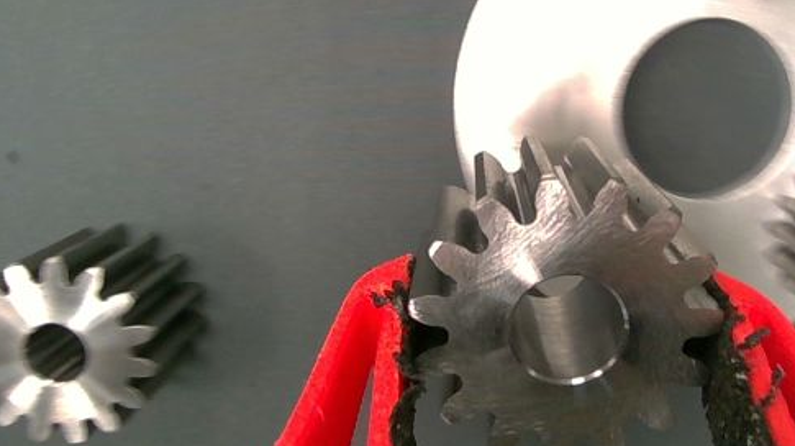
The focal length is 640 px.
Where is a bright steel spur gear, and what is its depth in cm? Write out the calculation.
Location: (567, 317)
Endpoints: (488, 414), (639, 197)
Apparent span = sqrt((639 - 488)^2 + (414 - 197)^2) = 264 px
Actual span: about 3.6 cm
Distance from the camera = focal length * actual span / apparent span = 640 * 3.6 / 264 = 8.7 cm
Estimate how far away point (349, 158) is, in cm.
18.9
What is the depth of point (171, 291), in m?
0.19
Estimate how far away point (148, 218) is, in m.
0.19
